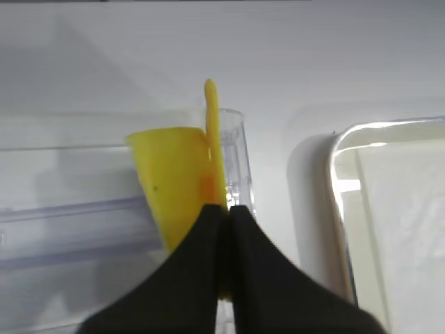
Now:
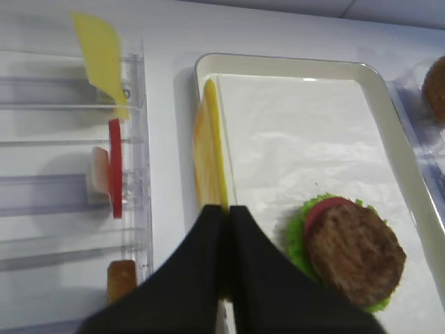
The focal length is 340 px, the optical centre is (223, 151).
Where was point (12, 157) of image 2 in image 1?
out of view
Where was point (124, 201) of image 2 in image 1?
out of view
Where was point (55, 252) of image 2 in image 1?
out of view
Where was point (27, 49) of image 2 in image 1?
[58, 141]
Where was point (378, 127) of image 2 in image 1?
out of view
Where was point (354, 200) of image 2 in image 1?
out of view
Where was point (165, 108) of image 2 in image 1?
[281, 223]
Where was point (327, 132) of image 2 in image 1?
out of view
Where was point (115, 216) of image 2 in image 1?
out of view
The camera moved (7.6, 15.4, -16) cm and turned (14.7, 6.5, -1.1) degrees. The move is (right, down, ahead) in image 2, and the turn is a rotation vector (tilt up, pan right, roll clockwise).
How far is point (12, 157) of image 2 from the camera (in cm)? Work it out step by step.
Same point in image 1: out of view, so can't triangulate
Depth by eye: about 31.1 cm
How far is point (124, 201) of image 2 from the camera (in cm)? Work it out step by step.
Same point in image 1: out of view, so can't triangulate
Depth by eye: about 31.4 cm
